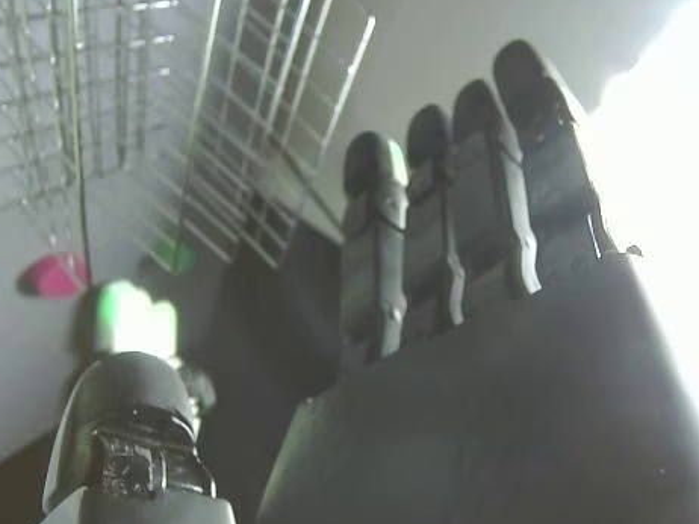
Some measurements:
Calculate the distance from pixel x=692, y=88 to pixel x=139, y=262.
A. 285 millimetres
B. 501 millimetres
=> B
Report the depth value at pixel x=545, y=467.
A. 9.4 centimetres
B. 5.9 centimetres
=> B
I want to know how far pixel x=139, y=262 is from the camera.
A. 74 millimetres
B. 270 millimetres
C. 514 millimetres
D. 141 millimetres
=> C
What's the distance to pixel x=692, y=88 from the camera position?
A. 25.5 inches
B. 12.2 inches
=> B
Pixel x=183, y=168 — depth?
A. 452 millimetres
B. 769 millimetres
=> A
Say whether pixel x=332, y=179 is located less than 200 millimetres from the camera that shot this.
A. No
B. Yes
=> A
